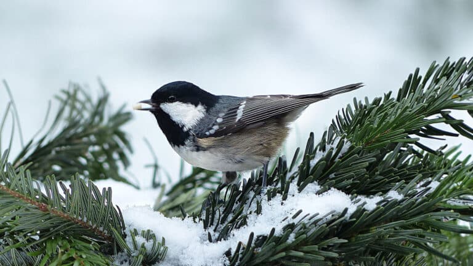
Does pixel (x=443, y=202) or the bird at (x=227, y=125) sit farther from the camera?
the bird at (x=227, y=125)
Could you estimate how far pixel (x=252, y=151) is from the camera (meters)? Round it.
about 0.34m
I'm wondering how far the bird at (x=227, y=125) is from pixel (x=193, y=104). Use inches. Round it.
about 1in
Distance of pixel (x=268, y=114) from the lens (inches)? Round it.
about 14in
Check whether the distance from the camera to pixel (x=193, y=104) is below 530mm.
yes
